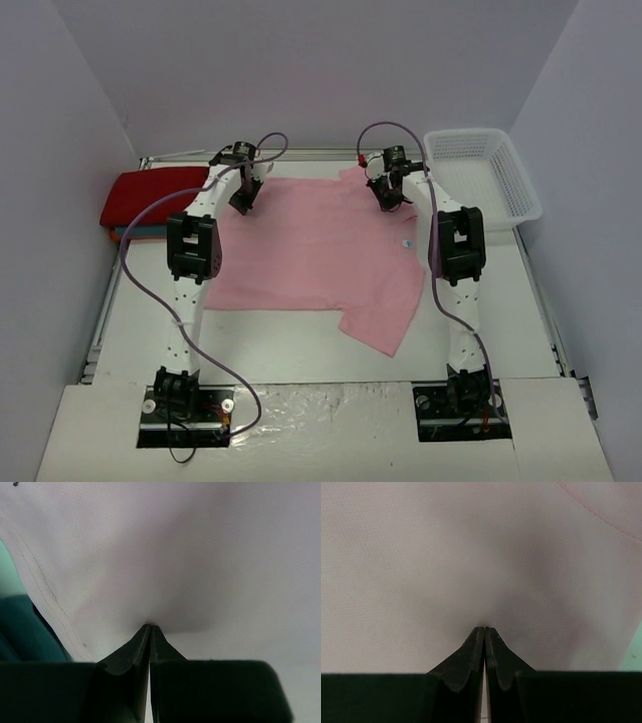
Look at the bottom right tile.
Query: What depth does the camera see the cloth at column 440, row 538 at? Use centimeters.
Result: 13.1 centimeters.
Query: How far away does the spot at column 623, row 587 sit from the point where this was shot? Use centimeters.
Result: 15.1 centimeters.
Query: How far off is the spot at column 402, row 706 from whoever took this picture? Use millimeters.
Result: 31 millimeters.
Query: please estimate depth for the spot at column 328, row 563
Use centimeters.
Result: 13.0 centimeters.
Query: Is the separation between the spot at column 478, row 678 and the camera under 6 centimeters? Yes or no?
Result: No.
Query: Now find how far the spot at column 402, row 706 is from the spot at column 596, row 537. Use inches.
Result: 5.5 inches.
